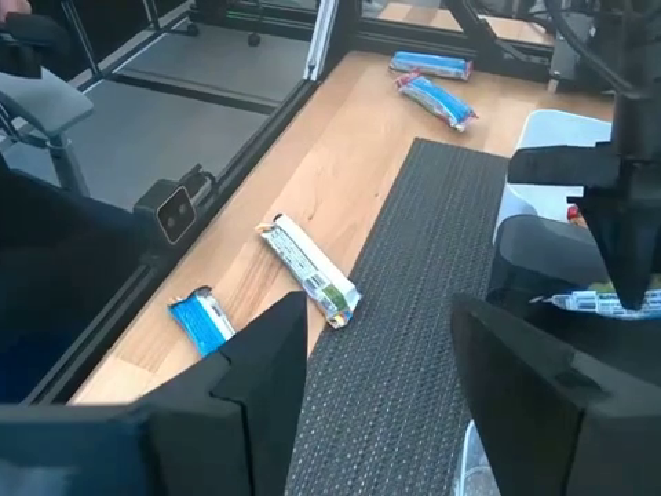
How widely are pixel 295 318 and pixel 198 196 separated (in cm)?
37.6

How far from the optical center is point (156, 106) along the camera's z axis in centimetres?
219.2

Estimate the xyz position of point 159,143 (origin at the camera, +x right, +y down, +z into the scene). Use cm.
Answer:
(-76.0, -46.1, 198.2)

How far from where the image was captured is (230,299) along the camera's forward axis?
1.269 ft

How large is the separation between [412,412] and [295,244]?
176 mm

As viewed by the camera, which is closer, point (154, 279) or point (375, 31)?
point (154, 279)

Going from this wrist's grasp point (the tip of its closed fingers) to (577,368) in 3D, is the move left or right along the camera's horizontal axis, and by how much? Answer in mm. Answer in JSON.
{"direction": "right", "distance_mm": 27}

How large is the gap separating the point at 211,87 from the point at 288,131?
195.6 cm

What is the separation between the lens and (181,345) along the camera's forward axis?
35.8 centimetres

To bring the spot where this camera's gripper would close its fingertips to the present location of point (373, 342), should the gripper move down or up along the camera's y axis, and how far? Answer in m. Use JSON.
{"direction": "down", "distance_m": 0.056}

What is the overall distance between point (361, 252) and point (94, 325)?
0.773 feet

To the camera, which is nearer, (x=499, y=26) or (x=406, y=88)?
(x=406, y=88)

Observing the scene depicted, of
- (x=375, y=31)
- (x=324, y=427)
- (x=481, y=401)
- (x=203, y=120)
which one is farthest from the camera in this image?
(x=203, y=120)

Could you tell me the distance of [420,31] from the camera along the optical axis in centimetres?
67.5

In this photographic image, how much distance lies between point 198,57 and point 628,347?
104.46 inches

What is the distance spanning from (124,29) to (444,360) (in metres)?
2.877

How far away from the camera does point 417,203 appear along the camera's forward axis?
460 mm

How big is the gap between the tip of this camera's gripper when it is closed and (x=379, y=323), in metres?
0.263

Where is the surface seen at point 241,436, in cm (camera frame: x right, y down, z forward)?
(-1.2, 2.6, 6.1)

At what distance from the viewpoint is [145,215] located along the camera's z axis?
0.383 m

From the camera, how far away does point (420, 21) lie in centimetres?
71.2

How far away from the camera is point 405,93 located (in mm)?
593

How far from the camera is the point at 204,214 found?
44.5 cm

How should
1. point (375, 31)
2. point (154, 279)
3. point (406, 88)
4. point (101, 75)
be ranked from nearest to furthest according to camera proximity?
point (154, 279)
point (406, 88)
point (375, 31)
point (101, 75)

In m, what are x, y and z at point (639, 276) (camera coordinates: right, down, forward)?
(0.186, 0.017, 0.264)

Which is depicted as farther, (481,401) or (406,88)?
(406,88)

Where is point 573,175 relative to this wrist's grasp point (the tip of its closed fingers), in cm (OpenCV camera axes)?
(11.8, -5.7, 12.7)
